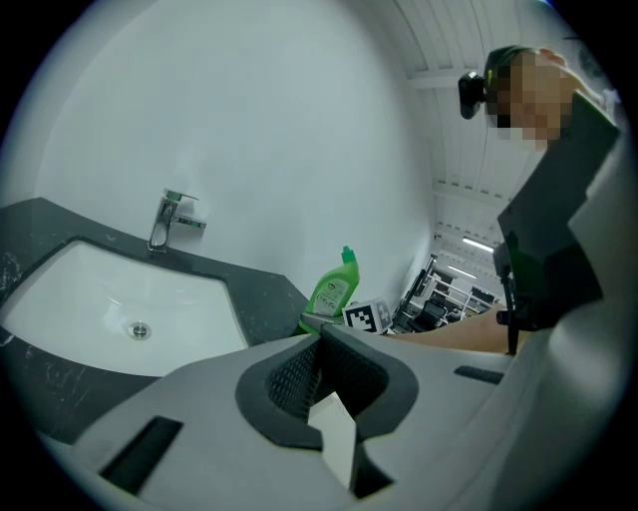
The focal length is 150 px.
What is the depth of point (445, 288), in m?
4.85
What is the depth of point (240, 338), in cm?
23.6
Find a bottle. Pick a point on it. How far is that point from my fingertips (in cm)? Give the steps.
Where the fingertips would meet: pixel (331, 324), depth ≈ 11.0 cm
Bottle: pixel (335, 287), depth ≈ 33.6 cm
Forward = object depth − fingertip depth = 33.6 − 11.0 = 22.6 cm
Right of the fingertips ≈ 2.4 cm
Down from the fingertips ≈ 2.2 cm
Distance = √(forward² + right² + down²) = √(22.6² + 2.4² + 2.2²) = 22.8 cm
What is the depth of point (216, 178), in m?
0.38
